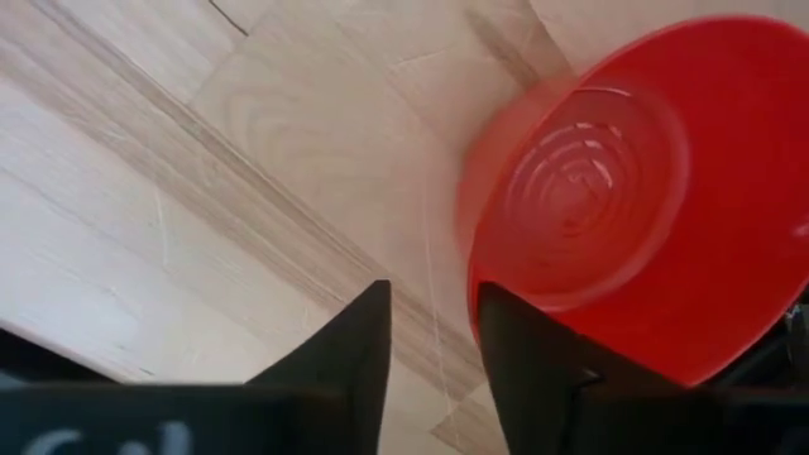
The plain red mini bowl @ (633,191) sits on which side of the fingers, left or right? Right.
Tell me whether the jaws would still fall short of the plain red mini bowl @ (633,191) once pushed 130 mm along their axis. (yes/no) No.
